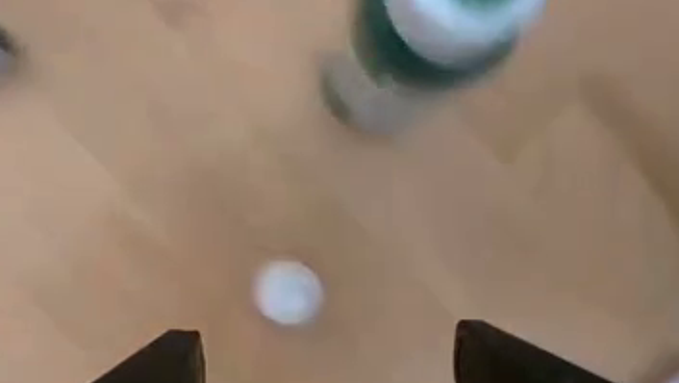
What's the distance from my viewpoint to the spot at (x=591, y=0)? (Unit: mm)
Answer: 221mm, roughly.
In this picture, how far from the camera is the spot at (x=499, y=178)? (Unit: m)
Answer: About 0.213m from the camera.
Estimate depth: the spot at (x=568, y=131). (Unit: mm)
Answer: Approximately 218mm.
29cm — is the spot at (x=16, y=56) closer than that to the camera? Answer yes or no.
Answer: Yes.
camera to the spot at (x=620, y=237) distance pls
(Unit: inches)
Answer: Maybe 8.6in.
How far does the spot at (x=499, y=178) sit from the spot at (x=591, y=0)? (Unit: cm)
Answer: That's roughly 6.6cm.
